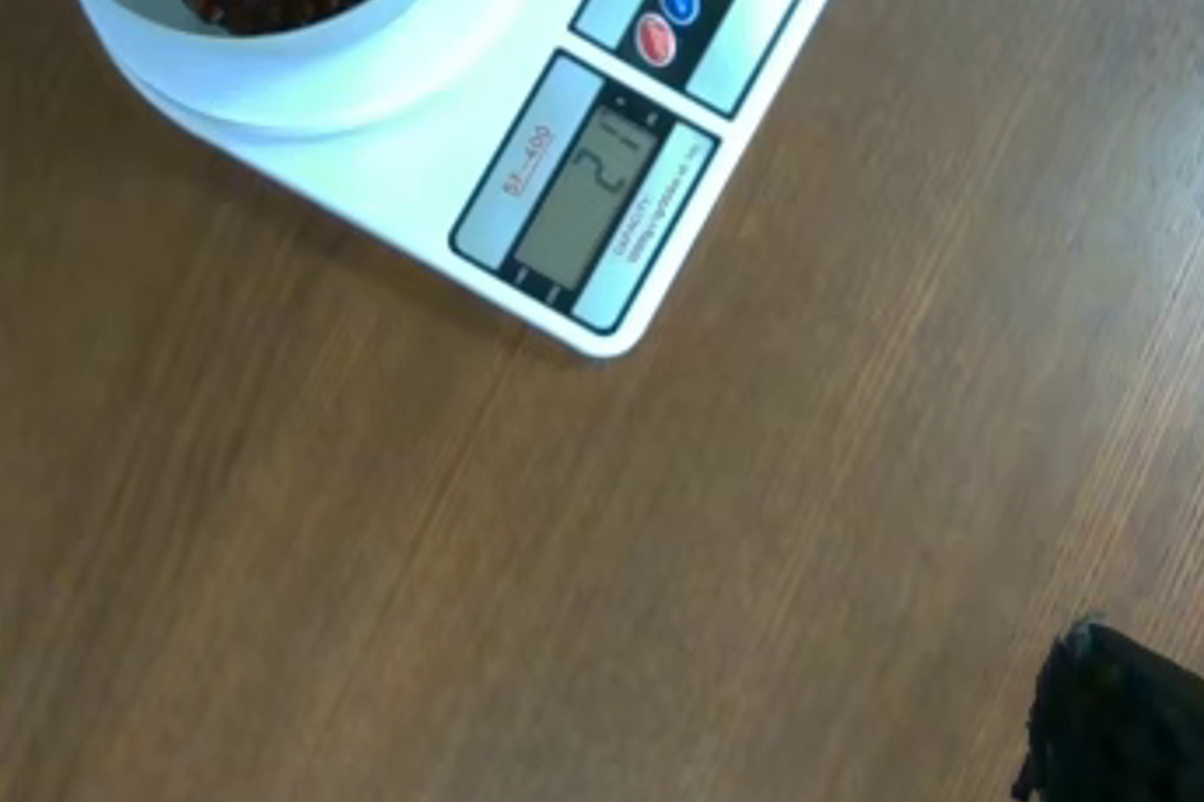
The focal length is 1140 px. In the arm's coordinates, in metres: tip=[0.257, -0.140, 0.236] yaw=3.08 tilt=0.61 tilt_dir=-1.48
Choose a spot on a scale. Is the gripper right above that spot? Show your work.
Scale: pixel (750, 43)
Spot straight below the gripper: (610, 514)
Offset right in the picture ~ 0.044 m
Offset up in the picture ~ 0.138 m
Picture right, in the arm's axes = (cos(yaw), sin(yaw)) = (cos(3.08), sin(3.08)) = (-0.998, 0.062)
Picture up, in the arm's axes = (-sin(yaw), cos(yaw)) = (-0.062, -0.998)
Move = offset right * picture right + offset up * picture up = 0.044 * (-0.998, 0.062) + 0.138 * (-0.062, -0.998) = (-0.052, -0.135) m
Target = tip + move = (0.257, -0.140) + (-0.052, -0.135) = (0.205, -0.275) m
Length of the move = sqrt((-0.052)**2 + (-0.135)**2) = 0.145 m
Lined up (within 0.02 m)? 0.145 >= 0.02, so no
